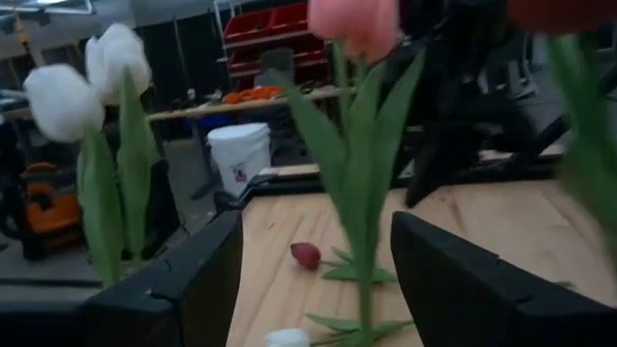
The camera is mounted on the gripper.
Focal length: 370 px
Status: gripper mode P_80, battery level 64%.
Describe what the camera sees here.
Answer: Several tulips, with white, pink and red flowers and green leaves, are in view in a dim workshop-like room. Some stand upright close to the camera and others lie on a light wooden surface, with dark gripper fingers at the bottom. Behind them are a white bucket, a table and red bins on a rack.
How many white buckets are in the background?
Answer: There is one white bucket.
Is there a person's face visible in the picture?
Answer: No, there isn't.
What's the spatial distance between the white bucket at 239,153 and point 342,164 in m? Round it. Number only.
Answer: 2.4
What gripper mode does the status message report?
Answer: The gripper mode is P_80.
